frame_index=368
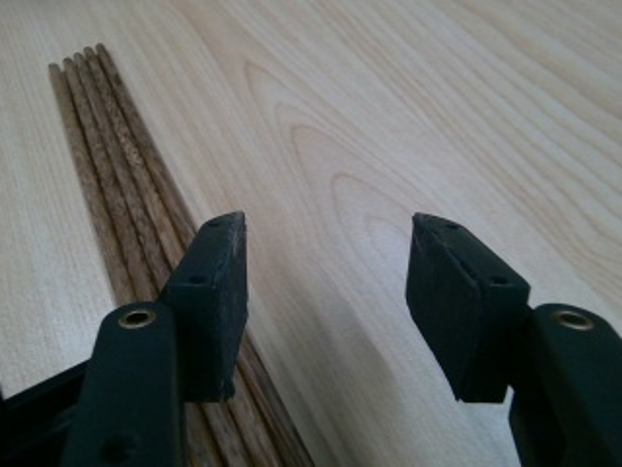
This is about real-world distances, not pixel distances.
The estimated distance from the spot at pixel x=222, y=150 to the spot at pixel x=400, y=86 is 3 in.
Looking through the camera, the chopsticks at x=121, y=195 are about 6 in away.
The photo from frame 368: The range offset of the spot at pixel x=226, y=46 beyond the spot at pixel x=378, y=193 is 2 in.
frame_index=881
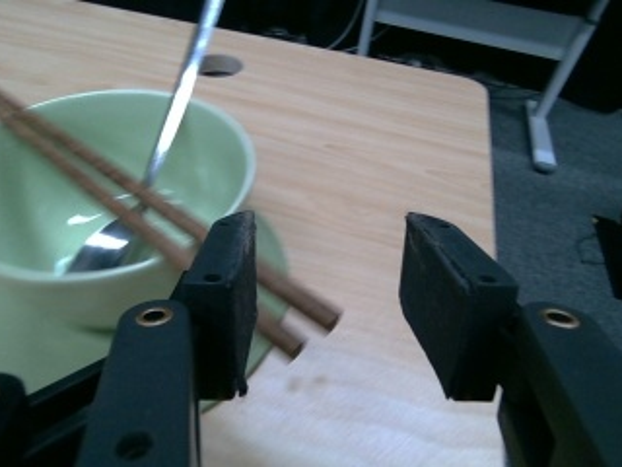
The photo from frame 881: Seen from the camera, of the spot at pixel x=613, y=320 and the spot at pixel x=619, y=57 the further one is the spot at pixel x=619, y=57.
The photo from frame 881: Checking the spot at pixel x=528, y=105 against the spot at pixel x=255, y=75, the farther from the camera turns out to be the spot at pixel x=528, y=105.
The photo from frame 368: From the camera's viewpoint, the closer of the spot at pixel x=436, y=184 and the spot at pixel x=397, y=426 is the spot at pixel x=397, y=426.
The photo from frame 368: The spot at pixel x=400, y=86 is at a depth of 7 in.
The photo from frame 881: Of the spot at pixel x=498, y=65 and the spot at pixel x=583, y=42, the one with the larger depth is the spot at pixel x=498, y=65.
